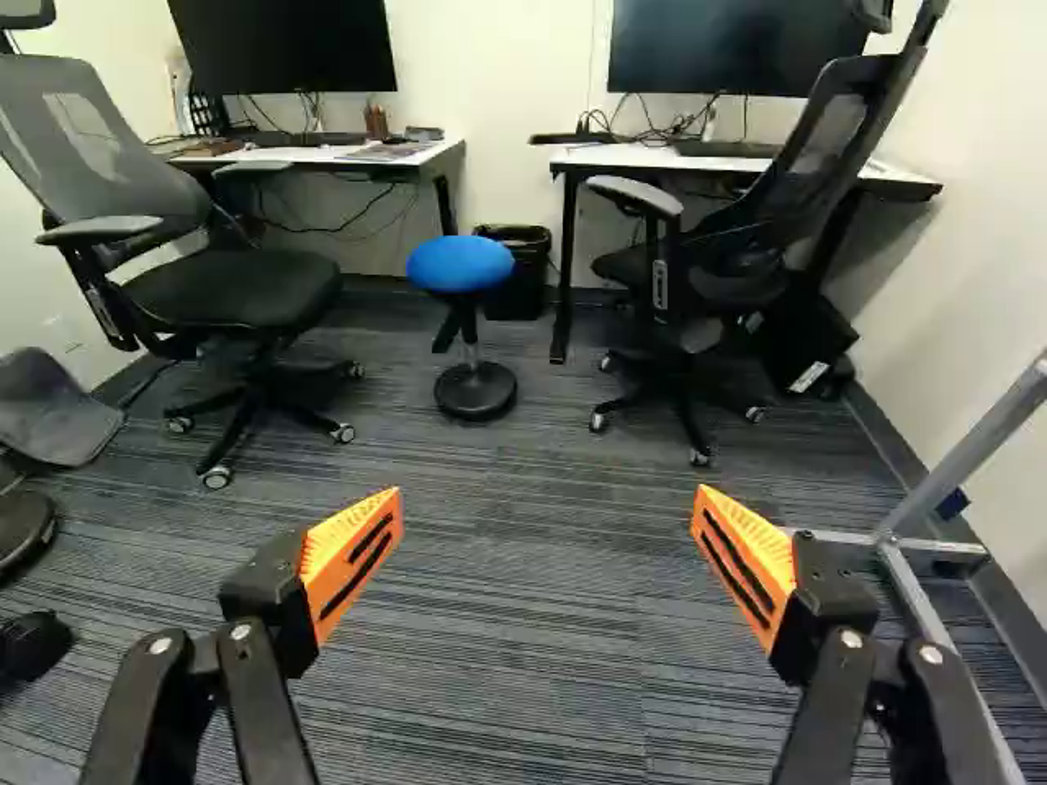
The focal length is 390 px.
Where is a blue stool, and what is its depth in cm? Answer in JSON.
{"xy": [455, 269], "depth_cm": 107.9}
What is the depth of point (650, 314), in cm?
118.9
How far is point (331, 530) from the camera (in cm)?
14.2
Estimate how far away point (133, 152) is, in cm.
101.6
